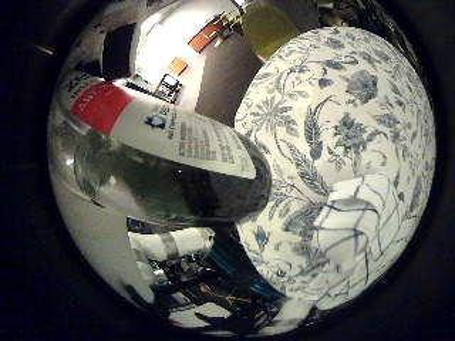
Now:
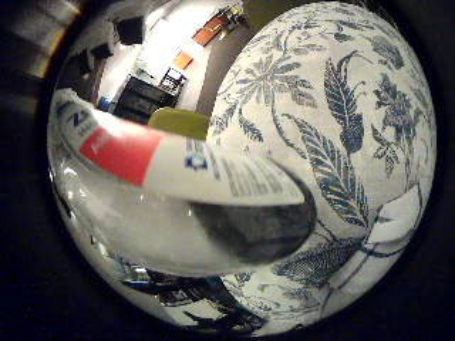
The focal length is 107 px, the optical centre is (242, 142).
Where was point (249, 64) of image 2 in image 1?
[258, 100]
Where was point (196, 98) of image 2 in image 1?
[193, 104]
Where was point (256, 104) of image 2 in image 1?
[265, 132]
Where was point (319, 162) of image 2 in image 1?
[299, 164]
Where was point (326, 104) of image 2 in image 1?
[303, 135]
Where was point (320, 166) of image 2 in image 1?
[299, 166]
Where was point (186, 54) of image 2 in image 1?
[182, 60]
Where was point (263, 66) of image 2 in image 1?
[268, 104]
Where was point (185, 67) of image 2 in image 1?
[180, 72]
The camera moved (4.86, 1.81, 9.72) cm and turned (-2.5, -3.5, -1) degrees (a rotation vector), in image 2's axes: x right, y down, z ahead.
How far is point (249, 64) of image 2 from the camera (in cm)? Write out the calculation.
Same point in image 1: (258, 100)
Lens distortion: too large to triangulate
Depth by eye: about 16.5 cm
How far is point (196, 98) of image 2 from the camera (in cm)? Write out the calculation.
Same point in image 1: (193, 104)
Lens distortion: small
Corrected for the turn = (193, 104) rotated by (2.5, 3.5, 1) degrees = (201, 99)
Shift in x = 201 - 196 = 5 px, too small to triangulate
Depth by eye: about 217.9 cm
